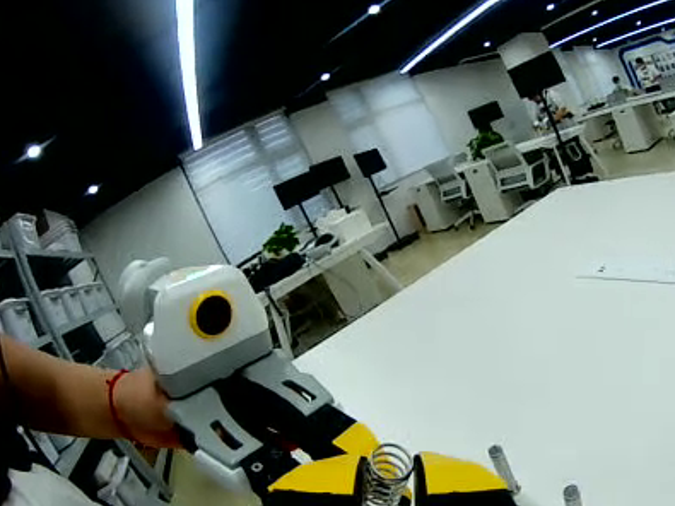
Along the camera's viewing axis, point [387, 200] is 203.6 inches out.
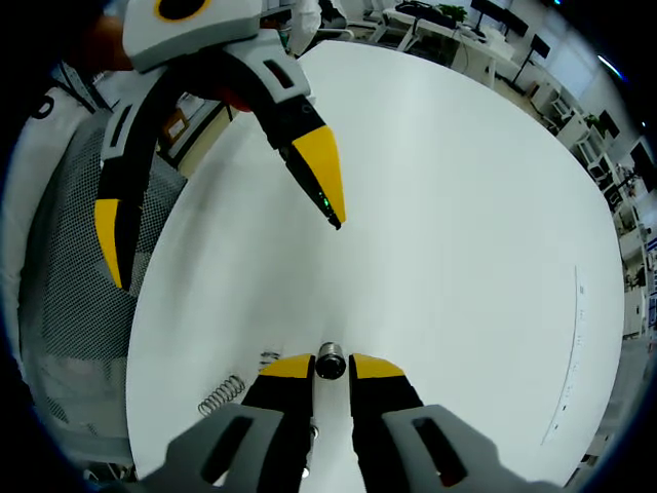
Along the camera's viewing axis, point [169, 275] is 6.6 inches out.
